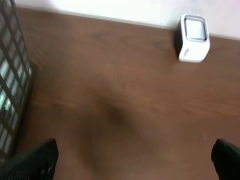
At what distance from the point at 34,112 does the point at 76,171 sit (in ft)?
0.486

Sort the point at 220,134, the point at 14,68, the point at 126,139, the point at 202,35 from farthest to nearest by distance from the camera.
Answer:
the point at 202,35 > the point at 220,134 > the point at 126,139 > the point at 14,68

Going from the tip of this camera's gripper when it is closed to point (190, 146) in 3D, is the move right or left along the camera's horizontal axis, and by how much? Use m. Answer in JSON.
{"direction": "right", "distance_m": 0.147}

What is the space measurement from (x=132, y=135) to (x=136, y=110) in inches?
2.33

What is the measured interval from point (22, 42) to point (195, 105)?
1.306 ft

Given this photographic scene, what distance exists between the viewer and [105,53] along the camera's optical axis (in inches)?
18.15

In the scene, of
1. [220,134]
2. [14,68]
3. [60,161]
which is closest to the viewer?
[14,68]

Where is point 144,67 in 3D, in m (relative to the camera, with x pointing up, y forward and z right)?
(0.064, 0.452, 0.070)

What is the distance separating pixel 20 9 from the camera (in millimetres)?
519

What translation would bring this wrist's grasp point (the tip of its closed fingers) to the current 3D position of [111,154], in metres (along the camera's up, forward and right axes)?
(-0.091, 0.222, -0.023)

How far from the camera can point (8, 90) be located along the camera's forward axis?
25.1 centimetres

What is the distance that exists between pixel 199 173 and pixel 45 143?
0.331m

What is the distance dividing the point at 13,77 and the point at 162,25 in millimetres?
486

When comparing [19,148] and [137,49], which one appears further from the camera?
[137,49]

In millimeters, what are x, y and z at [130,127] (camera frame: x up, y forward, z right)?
(-81, 351, 24)

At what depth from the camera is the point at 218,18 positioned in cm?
53.9

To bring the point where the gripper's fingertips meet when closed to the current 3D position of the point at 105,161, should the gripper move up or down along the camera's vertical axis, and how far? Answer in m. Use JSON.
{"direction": "down", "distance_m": 0.101}

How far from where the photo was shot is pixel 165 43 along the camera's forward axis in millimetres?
521

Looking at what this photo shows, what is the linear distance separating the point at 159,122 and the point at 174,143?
2.17 inches

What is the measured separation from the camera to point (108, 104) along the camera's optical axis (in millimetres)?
375

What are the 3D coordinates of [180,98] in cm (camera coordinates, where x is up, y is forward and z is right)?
(-2.3, 40.9, 15.6)

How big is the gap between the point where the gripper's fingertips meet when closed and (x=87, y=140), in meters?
0.250

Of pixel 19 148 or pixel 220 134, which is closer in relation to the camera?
pixel 19 148

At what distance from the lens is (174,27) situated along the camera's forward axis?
1.881 feet

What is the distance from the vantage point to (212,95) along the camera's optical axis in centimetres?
43.0

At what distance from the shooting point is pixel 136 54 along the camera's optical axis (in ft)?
1.557

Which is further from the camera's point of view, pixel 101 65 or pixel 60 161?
pixel 101 65
